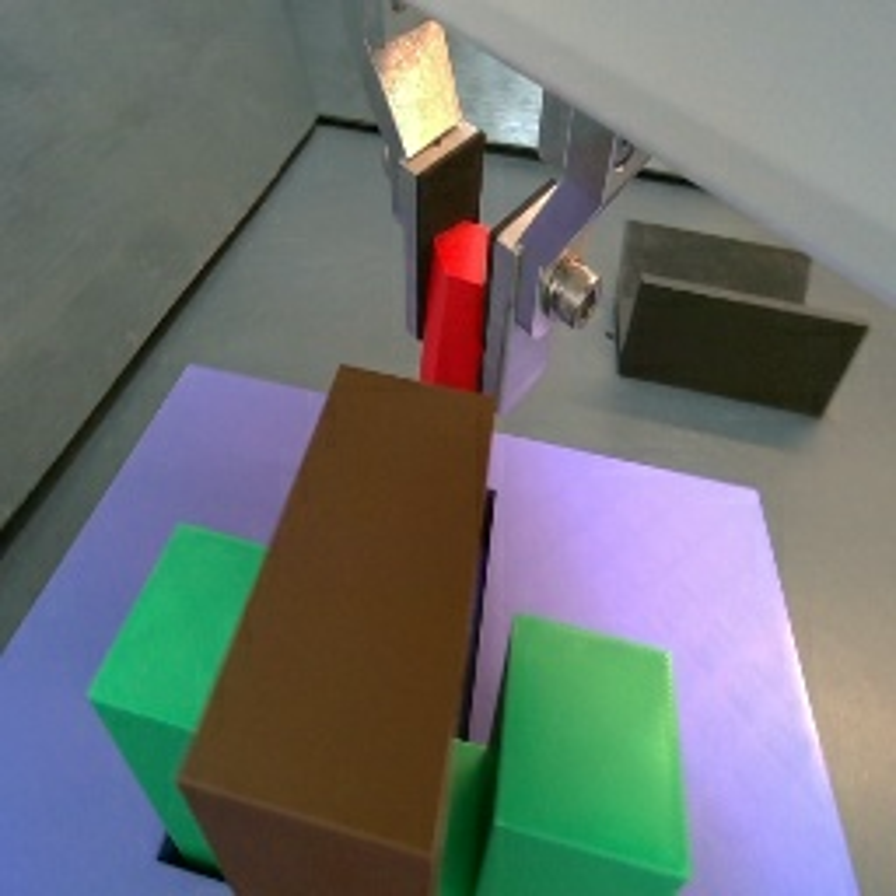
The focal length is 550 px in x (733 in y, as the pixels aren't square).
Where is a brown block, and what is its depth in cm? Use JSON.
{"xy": [320, 761], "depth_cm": 6.4}
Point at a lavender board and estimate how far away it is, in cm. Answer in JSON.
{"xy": [680, 565], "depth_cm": 18.4}
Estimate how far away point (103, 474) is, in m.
0.264
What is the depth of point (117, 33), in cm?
35.1
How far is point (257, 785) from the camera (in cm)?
6.2
